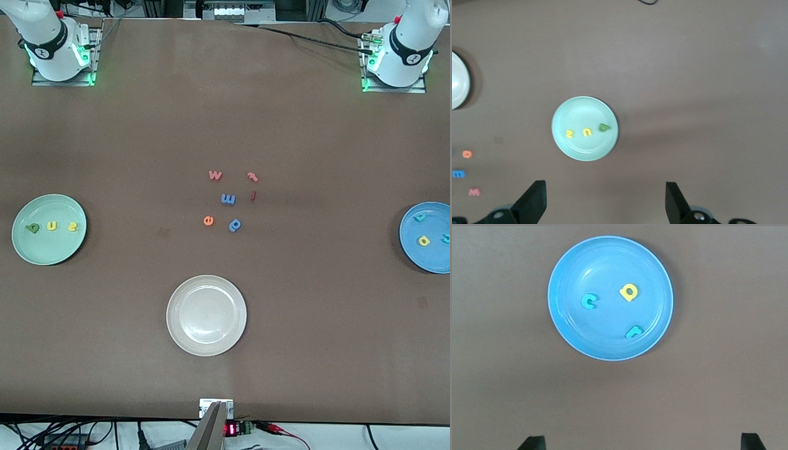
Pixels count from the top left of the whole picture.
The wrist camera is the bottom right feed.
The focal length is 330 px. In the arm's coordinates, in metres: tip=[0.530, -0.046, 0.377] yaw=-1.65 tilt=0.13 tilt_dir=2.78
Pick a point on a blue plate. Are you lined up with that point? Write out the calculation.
Blue plate: pixel (647, 272)
Where the gripper would land: (668, 307)
Offset right in the picture ≈ -0.031 m
Offset up in the picture ≈ 0.054 m
Picture right, in the arm's axes = (cos(yaw), sin(yaw)) = (cos(-1.65), sin(-1.65)) = (-0.079, -0.997)
Picture up, in the arm's axes = (-sin(yaw), cos(yaw)) = (0.997, -0.079)
Move = offset right * picture right + offset up * picture up = -0.031 * (-0.079, -0.997) + 0.054 * (0.997, -0.079) = (0.056, 0.027) m
New position = tip + move = (0.530, -0.046) + (0.056, 0.027) = (0.586, -0.019) m
Distance to move = sqrt(0.056^2 + 0.027^2) = 0.062 m
Lined up (within 0.02 m)? 0.062 >= 0.02, so no
